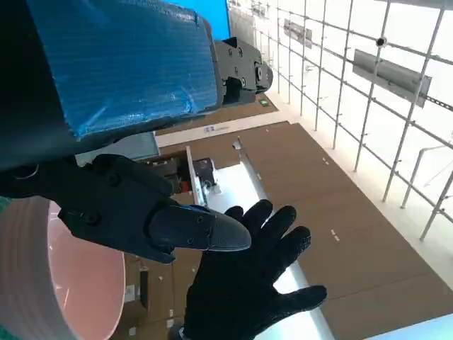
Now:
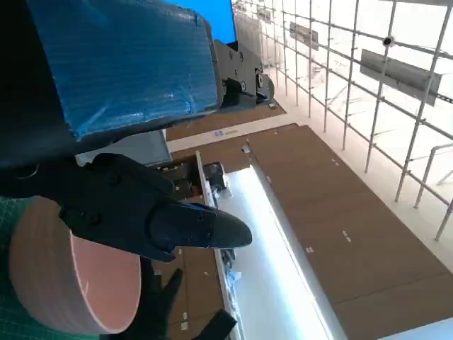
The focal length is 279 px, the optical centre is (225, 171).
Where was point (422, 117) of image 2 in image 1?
[412, 118]
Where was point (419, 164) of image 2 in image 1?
[407, 165]
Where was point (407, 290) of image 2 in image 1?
[392, 289]
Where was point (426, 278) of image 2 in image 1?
[411, 277]
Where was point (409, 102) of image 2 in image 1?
[399, 103]
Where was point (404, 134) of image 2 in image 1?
[393, 135]
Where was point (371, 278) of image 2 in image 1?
[358, 277]
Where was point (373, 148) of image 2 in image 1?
[363, 148]
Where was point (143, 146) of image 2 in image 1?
[130, 139]
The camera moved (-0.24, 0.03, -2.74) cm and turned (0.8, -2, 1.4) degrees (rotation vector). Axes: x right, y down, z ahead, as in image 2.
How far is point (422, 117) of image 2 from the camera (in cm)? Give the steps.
Match in image 1: (412, 118)
Lens distortion: small
Without the rotation = (412, 118) rotated by (-0.8, 2, -1.4) degrees = (425, 116)
Shift in x = 425 - 422 = 3 px, too small to triangulate
Depth ≈ 253.8 cm
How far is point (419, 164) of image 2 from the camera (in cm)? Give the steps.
Match in image 1: (407, 165)
Lens distortion: small
Without the rotation = (407, 165) rotated by (-0.8, 2, -1.4) degrees = (421, 164)
Shift in x = 421 - 419 = 2 px, too small to triangulate
Depth ≈ 275.1 cm
